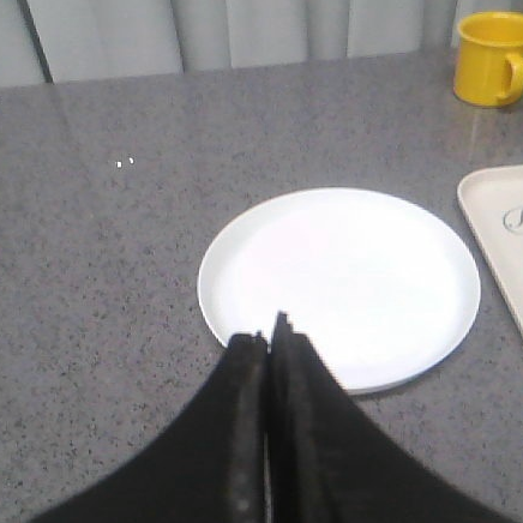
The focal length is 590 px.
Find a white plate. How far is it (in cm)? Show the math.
Location: (371, 276)
Edges: (216, 236), (468, 329)
Apparent size = √((468 − 216)² + (329 − 236)²) = 269 px
Actual size ≈ 18.5 cm
Distance = focal length × actual size ÷ apparent size = 590 × 18.5 ÷ 269 = 40.6 cm
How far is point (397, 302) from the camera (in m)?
0.397
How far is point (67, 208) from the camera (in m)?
0.506
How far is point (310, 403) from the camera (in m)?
0.089
